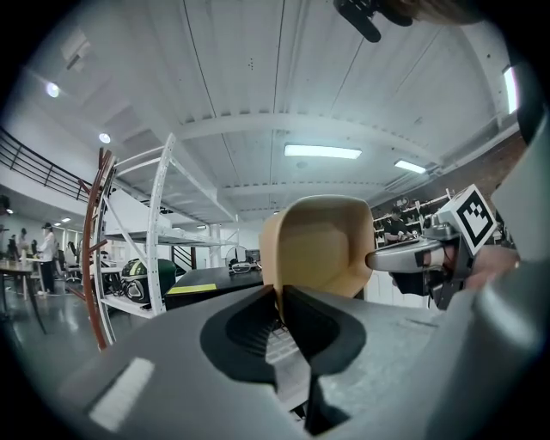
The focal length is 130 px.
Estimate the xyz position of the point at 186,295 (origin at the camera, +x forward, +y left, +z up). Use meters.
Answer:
(0.159, 0.137, -0.114)

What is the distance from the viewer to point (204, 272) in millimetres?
331

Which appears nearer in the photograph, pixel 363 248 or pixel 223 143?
pixel 363 248

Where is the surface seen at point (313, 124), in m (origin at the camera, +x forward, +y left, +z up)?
(1.412, -0.489, 1.254)

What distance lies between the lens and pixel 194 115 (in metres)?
1.183

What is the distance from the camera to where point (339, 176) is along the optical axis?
302.0 centimetres

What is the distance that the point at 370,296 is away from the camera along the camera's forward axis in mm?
286

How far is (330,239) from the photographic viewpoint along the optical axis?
169 mm

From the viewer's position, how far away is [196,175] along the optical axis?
6.555ft

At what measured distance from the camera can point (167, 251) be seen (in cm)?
285.3

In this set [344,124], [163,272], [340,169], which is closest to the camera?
[163,272]

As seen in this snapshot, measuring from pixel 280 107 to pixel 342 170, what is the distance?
213.8 centimetres

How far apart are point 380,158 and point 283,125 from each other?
7.692 ft

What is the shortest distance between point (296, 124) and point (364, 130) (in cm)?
110.3

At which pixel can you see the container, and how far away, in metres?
(323,244), 0.164 metres

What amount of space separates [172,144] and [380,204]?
18.107 ft

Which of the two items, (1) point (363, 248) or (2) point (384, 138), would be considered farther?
(2) point (384, 138)

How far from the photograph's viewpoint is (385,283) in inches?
11.56
